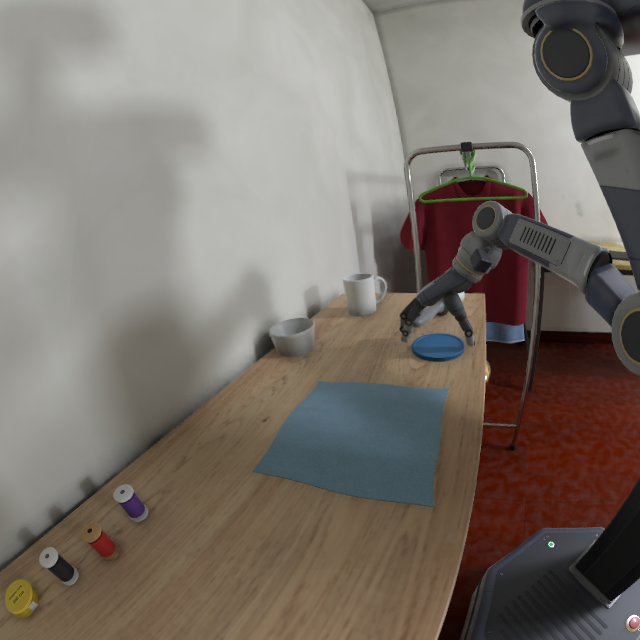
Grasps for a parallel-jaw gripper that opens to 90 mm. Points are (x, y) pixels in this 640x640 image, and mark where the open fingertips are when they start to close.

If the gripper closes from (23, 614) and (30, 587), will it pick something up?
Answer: No

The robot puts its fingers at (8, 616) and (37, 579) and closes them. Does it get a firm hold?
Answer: Yes

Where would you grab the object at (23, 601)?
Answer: [[12, 621], [36, 578]]

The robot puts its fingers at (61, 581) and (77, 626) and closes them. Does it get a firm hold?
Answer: No

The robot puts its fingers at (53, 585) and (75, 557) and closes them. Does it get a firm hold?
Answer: Yes

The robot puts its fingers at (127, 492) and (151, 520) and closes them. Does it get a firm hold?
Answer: Yes

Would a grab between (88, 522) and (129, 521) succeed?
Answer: No

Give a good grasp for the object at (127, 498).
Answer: [[120, 519], [149, 497]]

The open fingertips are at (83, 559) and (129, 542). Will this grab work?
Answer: Yes

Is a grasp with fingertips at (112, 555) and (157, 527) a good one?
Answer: No

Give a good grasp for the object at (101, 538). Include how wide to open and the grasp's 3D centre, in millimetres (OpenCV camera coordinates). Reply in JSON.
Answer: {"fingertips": [[91, 559], [118, 533]], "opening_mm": 49, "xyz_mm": [-240, 254, 234]}

